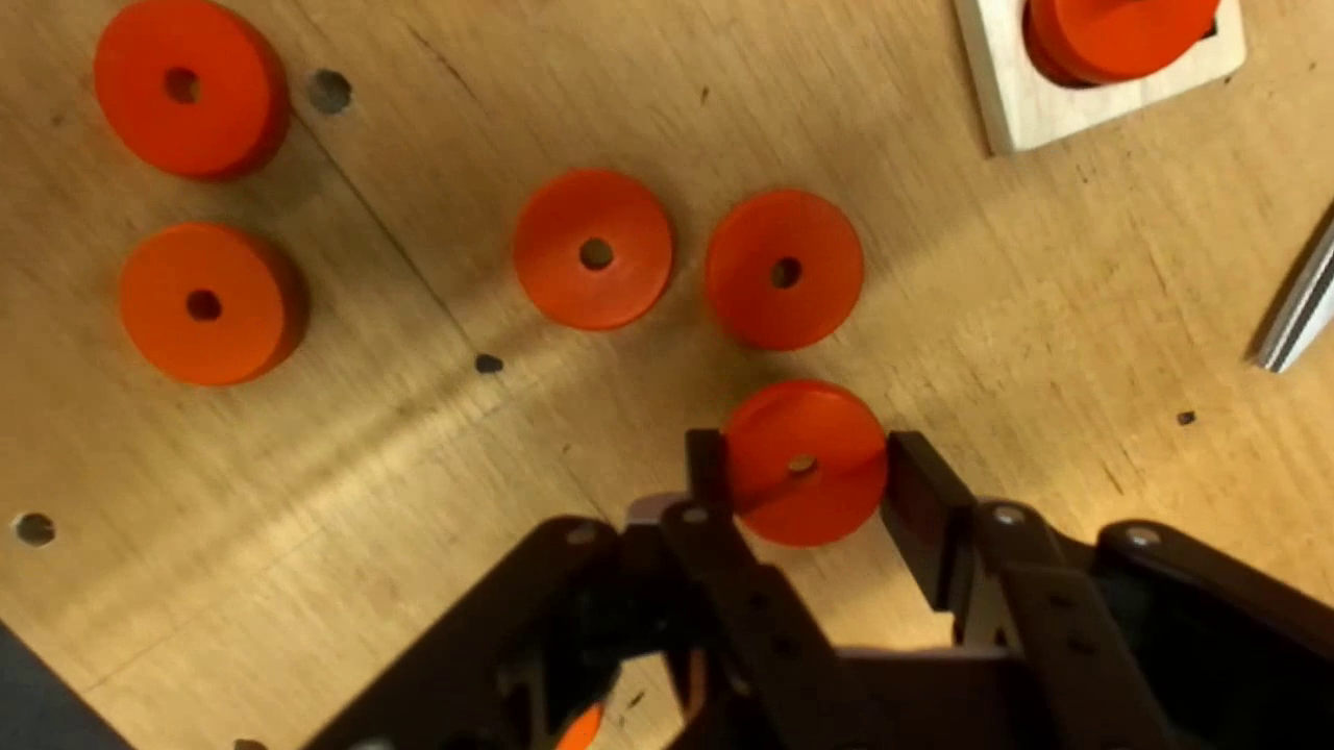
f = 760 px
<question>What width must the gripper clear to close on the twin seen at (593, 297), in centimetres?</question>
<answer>3.6 cm.</answer>
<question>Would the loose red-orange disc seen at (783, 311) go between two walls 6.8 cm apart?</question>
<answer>Yes.</answer>
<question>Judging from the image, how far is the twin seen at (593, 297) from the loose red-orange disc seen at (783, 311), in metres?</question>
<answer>0.043 m.</answer>
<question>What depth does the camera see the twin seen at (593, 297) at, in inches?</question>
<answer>6.8 in.</answer>
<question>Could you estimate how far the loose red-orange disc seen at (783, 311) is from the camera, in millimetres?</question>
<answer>176 mm.</answer>
